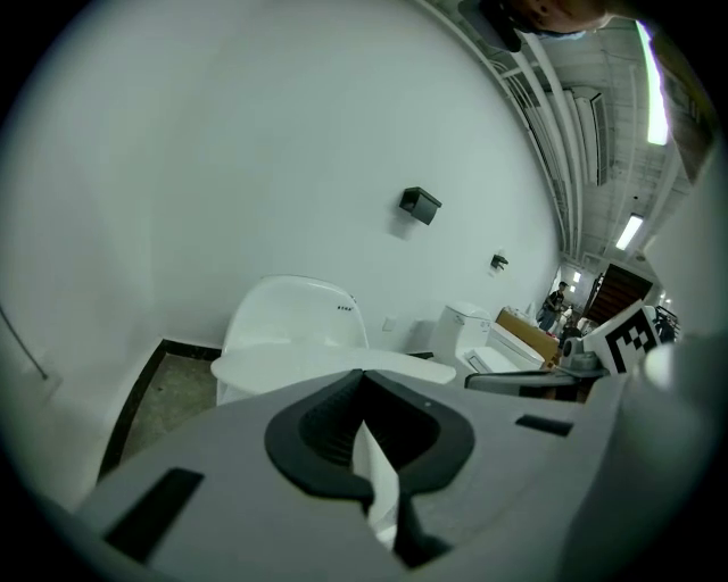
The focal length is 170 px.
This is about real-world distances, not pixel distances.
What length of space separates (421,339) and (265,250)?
4.018 feet

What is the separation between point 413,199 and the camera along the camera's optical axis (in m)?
0.79

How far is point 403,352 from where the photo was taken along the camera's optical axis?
4.165ft

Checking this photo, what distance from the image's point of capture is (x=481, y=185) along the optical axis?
1037mm

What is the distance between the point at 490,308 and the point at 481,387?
81.67 inches

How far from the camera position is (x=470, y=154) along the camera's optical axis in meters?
0.90

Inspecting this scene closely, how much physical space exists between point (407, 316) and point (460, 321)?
0.34 metres

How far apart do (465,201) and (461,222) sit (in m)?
0.15

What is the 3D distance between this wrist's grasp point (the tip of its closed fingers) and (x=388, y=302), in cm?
93.1

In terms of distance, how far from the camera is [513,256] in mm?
1592

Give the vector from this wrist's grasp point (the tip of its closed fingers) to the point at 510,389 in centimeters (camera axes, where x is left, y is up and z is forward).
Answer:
(-12.3, -3.8, 0.4)

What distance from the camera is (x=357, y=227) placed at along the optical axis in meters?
0.80

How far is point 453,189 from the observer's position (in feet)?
3.09

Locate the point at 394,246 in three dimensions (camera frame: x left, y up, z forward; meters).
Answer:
(-0.161, 0.229, 0.913)

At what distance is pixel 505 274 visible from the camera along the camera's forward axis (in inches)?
63.42

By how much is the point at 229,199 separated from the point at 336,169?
18.19 inches

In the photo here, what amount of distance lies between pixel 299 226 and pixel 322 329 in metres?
0.45

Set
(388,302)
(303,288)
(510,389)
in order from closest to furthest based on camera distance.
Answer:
(510,389) < (303,288) < (388,302)

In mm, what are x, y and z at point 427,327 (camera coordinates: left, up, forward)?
(-488, -313, 1280)

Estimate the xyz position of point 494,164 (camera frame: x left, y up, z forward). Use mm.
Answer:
(-1062, 1018, 1024)

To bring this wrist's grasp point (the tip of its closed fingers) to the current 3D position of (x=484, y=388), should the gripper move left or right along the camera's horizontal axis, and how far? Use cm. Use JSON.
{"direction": "right", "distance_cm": 11.0}

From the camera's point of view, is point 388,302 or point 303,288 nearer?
point 303,288

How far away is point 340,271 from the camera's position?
0.84 m

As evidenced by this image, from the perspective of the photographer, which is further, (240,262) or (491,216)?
(491,216)

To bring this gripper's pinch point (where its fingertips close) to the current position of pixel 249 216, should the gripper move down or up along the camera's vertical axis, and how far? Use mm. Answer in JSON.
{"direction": "up", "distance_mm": 343}

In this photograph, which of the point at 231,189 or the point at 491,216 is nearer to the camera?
the point at 231,189

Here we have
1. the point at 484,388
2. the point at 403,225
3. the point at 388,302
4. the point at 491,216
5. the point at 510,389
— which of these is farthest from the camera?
the point at 491,216
